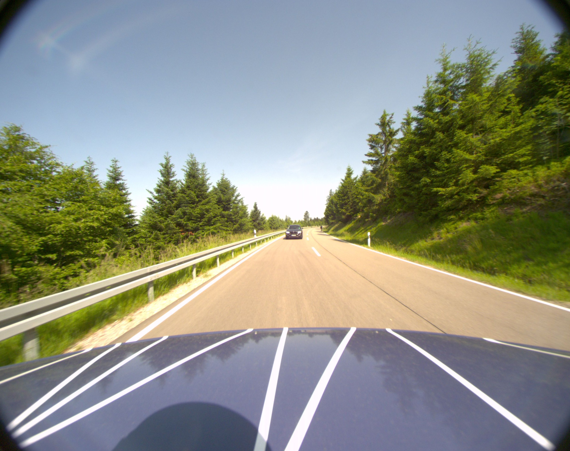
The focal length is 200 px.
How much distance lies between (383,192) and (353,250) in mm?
14438

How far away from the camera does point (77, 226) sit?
7531 mm

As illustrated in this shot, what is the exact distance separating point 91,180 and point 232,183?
1690 cm

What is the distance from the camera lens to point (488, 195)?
10.1 m

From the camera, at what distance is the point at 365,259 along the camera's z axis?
31.5ft

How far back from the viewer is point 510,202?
29.7 feet

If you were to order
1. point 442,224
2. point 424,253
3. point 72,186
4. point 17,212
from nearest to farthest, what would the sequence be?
point 17,212
point 72,186
point 424,253
point 442,224

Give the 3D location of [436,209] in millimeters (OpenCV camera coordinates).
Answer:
(9046, -1115, 12007)

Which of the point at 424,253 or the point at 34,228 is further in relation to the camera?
the point at 424,253

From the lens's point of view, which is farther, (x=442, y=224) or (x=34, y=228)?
(x=442, y=224)

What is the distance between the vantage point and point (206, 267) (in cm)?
746

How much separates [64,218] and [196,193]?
45.9 feet

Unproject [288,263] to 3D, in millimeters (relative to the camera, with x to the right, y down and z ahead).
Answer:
(100, 1600, 9102)

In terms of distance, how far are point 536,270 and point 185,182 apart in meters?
24.2

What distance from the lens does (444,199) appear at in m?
11.7

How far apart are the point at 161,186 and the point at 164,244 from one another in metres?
5.78

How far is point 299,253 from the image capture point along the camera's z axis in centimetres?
1163

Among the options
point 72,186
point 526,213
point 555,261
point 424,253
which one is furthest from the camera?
point 424,253

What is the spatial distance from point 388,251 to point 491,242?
497cm

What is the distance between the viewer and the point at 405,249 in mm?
12826

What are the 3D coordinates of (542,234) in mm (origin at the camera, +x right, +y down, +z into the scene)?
(8837, 246, 6903)

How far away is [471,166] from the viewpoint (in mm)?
11984
